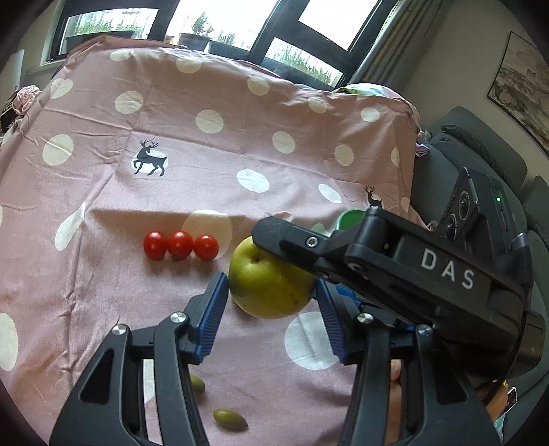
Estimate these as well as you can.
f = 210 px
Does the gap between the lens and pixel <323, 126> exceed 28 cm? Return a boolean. true
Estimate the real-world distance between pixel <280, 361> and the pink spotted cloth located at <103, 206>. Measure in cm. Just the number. 25.9
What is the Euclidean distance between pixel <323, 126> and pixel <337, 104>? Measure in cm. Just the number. 11.2
